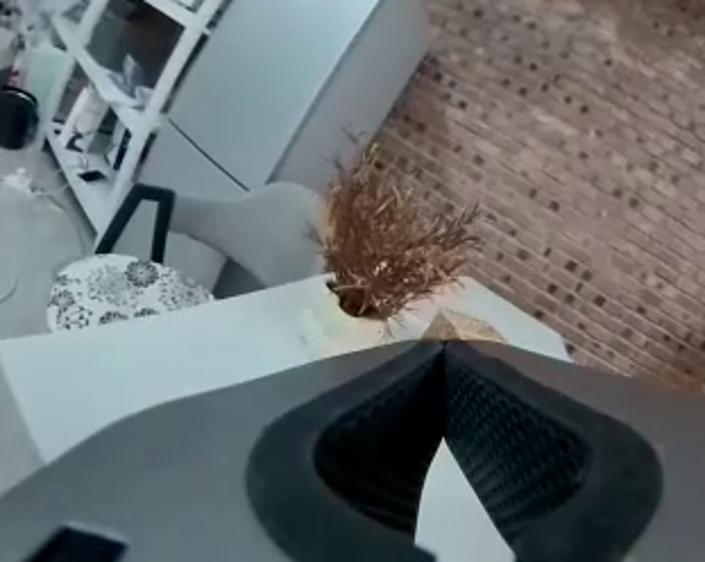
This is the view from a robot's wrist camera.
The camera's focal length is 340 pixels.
- Tell me how far into the scene the spot at (146, 198) sits, measured from the camera. In m, please. Reply in plain English.
- Relative to the camera, the spot at (146, 198) sits at a depth of 0.807 metres.
- I'd like the distance from the camera to the spot at (162, 386). In m, please. Reply in plain English.
- In camera coordinates, the spot at (162, 386) has a depth of 0.309 metres.
- Give me the difference in range between the spot at (347, 121) and the spot at (141, 363), the first being farther. In m, please. Reply in plain English.
- Relative to the spot at (141, 363), the spot at (347, 121) is further back by 0.791 metres.
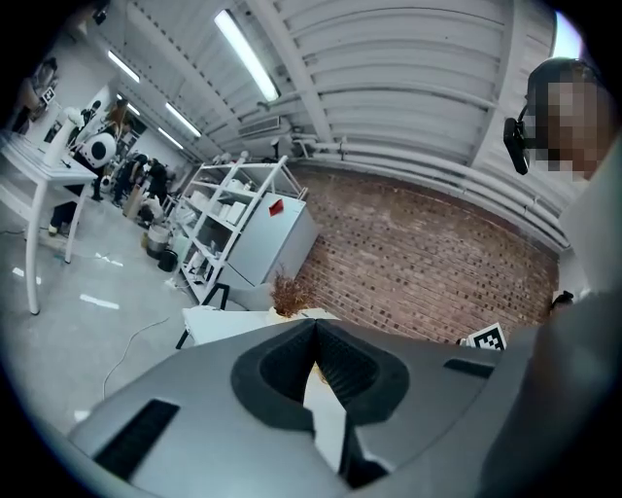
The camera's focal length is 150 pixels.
- Tell me how far into the scene the spot at (431, 138) sits, measured from the camera. In m, please. Reply in plain English.
- Relative to the camera, the spot at (431, 138) sits at a depth of 1.202 metres.
- I'd like the distance from the camera to the spot at (254, 282). In m, please. Reply in plain English.
- In camera coordinates, the spot at (254, 282) has a depth of 1.176 metres.
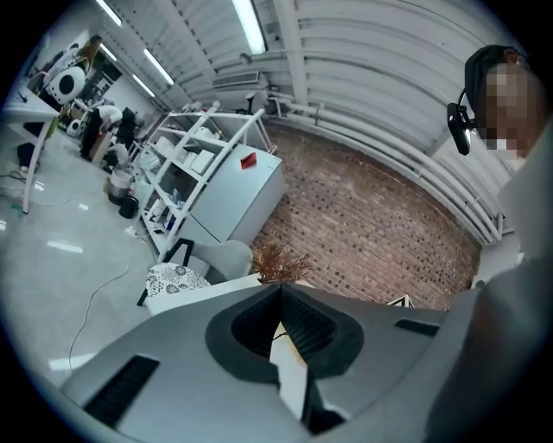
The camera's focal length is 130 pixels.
- Tell me how far into the scene the spot at (221, 202) sits, measured from the camera. In m, please. Reply in plain English.
- Relative to the camera, the spot at (221, 202) sits at a depth of 1.057 metres.
- I'd like the distance from the camera to the spot at (360, 151). In m, please. Reply in plain English.
- In camera coordinates, the spot at (360, 151) has a depth of 1.546 metres.
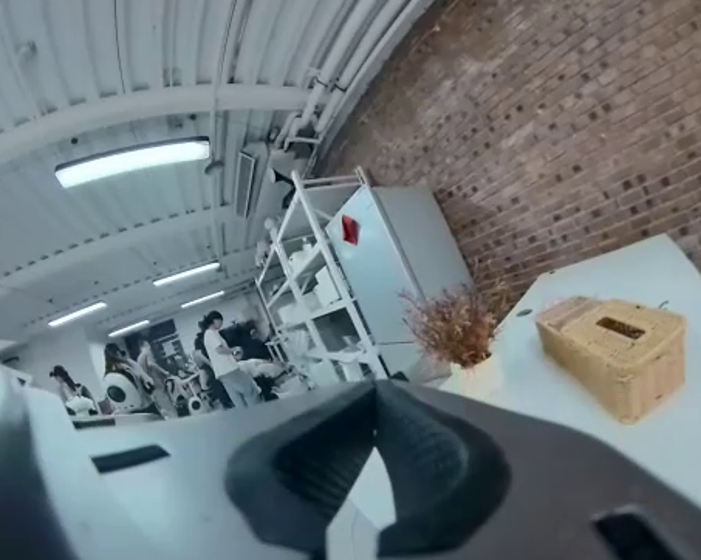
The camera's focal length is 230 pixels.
- Tell me how far into the scene the spot at (322, 339) sits, measured from the camera. In m, please. Reply in plain English.
- Relative to the camera, the spot at (322, 339) sits at a depth of 2.297 metres.
- I'd like the distance from the camera to the spot at (557, 367). In m, please. Reply in plain English.
- In camera coordinates, the spot at (557, 367) has a depth of 0.350 metres.
